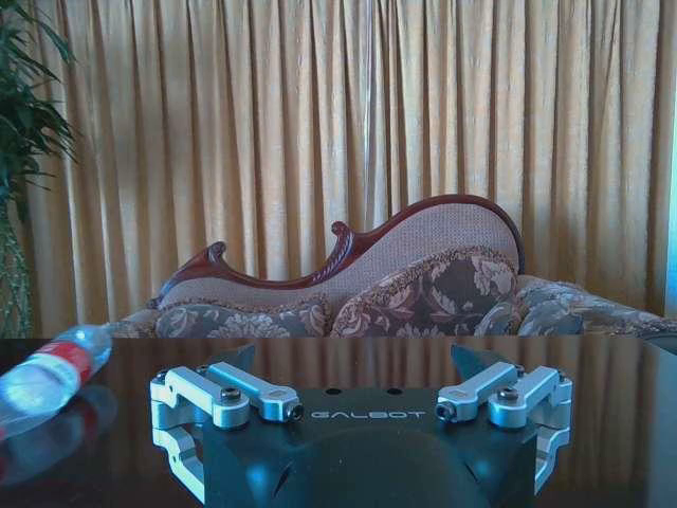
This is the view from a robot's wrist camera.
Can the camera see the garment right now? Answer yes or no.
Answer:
No
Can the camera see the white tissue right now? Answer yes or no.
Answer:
No
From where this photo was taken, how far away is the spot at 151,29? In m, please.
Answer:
2.33
